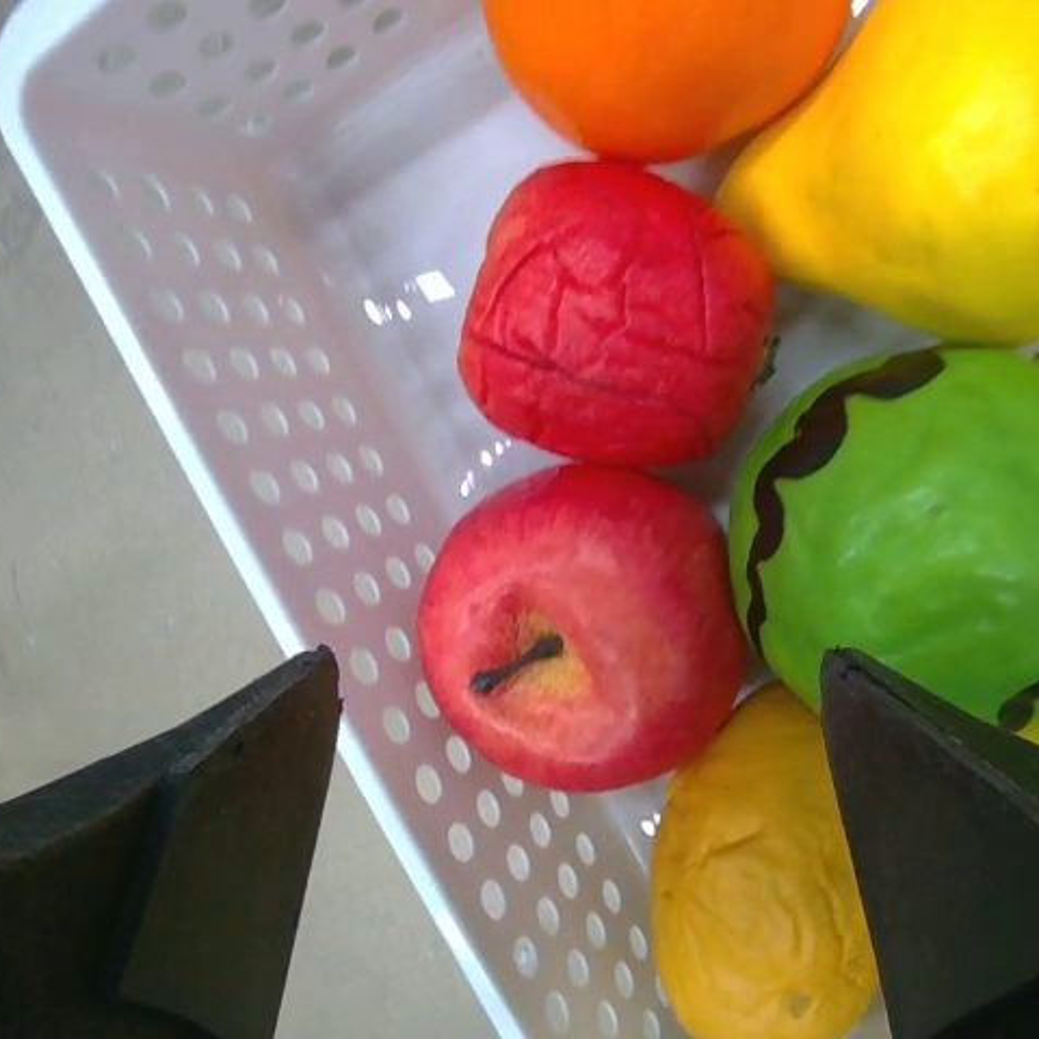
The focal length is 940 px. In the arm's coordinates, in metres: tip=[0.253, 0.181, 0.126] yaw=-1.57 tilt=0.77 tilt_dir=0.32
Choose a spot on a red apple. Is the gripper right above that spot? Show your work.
Red apple: at (583, 643)
Going straight down, the gripper lands at: (642, 643)
Error right in the image ≈ -0.013 m
Error up in the image ≈ -0.001 m
Image right, in the arm's axes = (cos(yaw), sin(yaw)) = (cos(-1.57), sin(-1.57)) = (0.001, -1.000)
Image up, in the arm's axes = (-sin(yaw), cos(yaw)) = (1.000, 0.001)
Move = error right × image right + error up × image up = -0.013 × (0.001, -1.000) + (-0.001) × (1.000, 0.001) = (-0.001, 0.013) m
Target = tip + move = (0.253, 0.181) + (-0.001, 0.013) = (0.252, 0.194) m
Length of the move = √((-0.001)² + 0.013²) = 0.013 m
Lined up (within 0.02 m)? 0.013 < 0.02, so yes
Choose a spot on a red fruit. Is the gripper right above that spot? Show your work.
Red fruit: at (622, 291)
Going straight down, the gripper lands at: (642, 643)
Error right in the image ≈ -0.005 m
Error up in the image ≈ 0.070 m
Image right, in the arm's axes = (cos(yaw), sin(yaw)) = (cos(-1.57), sin(-1.57)) = (0.001, -1.000)
Image up, in the arm's axes = (-sin(yaw), cos(yaw)) = (1.000, 0.001)
Move = error right × image right + error up × image up = -0.005 × (0.001, -1.000) + 0.070 × (1.000, 0.001) = (0.070, 0.005) m
Target = tip + move = (0.253, 0.181) + (0.070, 0.005) = (0.323, 0.186) m
Length of the move = √(0.070² + 0.005²) = 0.070 m
Lined up (within 0.02 m)? 0.070 ≥ 0.02, so no
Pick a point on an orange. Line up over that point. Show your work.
Orange: at (652, 76)
Going straight down, the gripper lands at: (642, 643)
Error right in the image ≈ 0.001 m
Error up in the image ≈ 0.110 m
Image right, in the arm's axes = (cos(yaw), sin(yaw)) = (cos(-1.57), sin(-1.57)) = (0.001, -1.000)
Image up, in the arm's axes = (-sin(yaw), cos(yaw)) = (1.000, 0.001)
Move = error right × image right + error up × image up = 0.001 × (0.001, -1.000) + 0.110 × (1.000, 0.001) = (0.110, -0.001) m
Target = tip + move = (0.253, 0.181) + (0.110, -0.001) = (0.363, 0.180) m
Length of the move = √(0.110² + (-0.001)²) = 0.110 m
Lined up already (within 0.02 m)? 0.110 ≥ 0.02, so no
